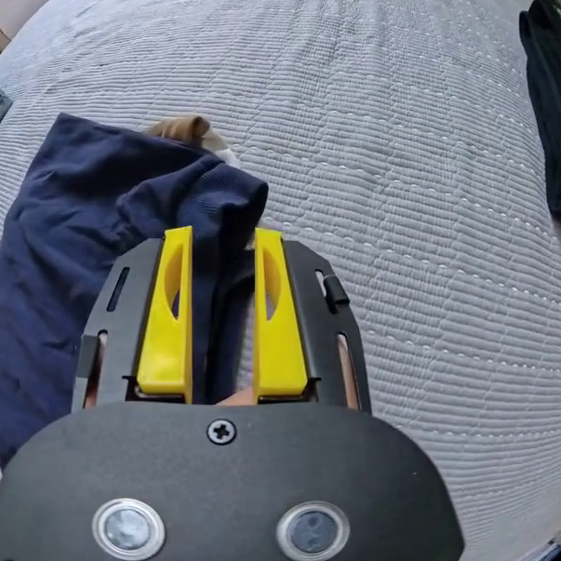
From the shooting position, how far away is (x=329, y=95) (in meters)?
0.232

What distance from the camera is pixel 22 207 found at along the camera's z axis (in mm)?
170

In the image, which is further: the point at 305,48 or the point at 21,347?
the point at 305,48

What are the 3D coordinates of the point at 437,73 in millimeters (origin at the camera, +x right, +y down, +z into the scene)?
(212, -233, 228)

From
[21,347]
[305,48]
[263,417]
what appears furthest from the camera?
[305,48]

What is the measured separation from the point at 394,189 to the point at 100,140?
28.6 centimetres

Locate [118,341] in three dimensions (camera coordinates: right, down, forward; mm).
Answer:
(-44, 19, 64)

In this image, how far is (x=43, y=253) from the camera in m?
0.170

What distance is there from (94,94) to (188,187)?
0.288 meters

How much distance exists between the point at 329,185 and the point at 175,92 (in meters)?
0.218

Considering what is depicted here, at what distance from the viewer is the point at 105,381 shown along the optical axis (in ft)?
0.183

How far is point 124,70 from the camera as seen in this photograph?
0.251m

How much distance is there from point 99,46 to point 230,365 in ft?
1.869

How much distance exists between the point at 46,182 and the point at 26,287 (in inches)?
4.34

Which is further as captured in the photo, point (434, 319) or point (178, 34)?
point (178, 34)

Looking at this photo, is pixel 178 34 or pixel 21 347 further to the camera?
pixel 178 34

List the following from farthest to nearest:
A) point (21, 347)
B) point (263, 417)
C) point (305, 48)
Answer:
point (305, 48) > point (21, 347) > point (263, 417)

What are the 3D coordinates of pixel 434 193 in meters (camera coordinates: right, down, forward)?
(0.144, -0.070, 0.212)

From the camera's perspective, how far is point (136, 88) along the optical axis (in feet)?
0.801

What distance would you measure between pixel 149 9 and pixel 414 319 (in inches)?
25.51

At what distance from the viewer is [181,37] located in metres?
0.254

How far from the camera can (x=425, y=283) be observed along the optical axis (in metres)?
0.205

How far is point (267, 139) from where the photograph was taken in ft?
0.739
